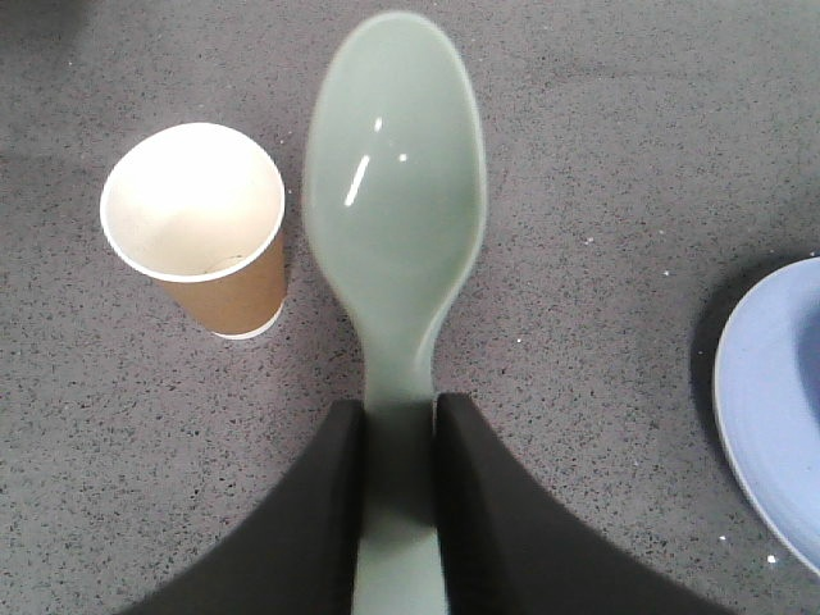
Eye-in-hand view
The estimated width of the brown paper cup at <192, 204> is 10.3 cm.
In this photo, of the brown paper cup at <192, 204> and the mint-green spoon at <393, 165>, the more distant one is the brown paper cup.
